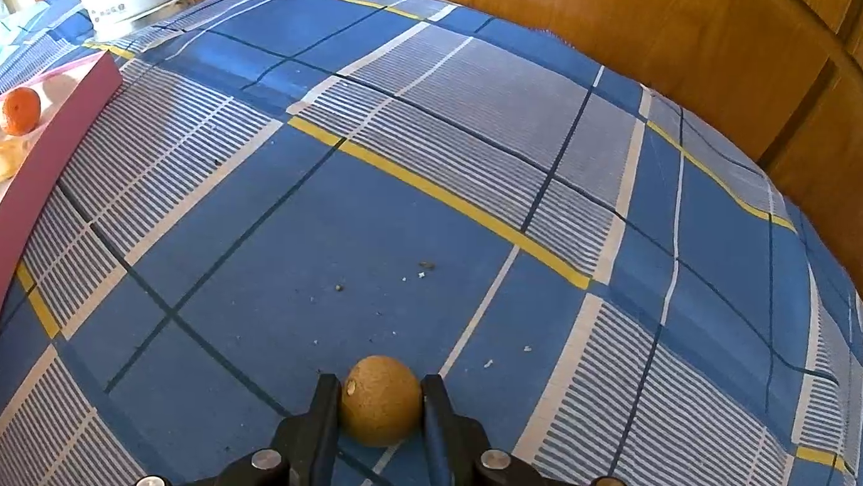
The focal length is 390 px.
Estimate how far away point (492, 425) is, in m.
0.121
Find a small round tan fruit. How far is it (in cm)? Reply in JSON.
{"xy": [381, 399], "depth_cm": 10.6}
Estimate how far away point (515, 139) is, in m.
0.185
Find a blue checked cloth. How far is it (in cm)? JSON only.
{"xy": [450, 145], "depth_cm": 17.9}
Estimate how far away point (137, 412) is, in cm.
11.5
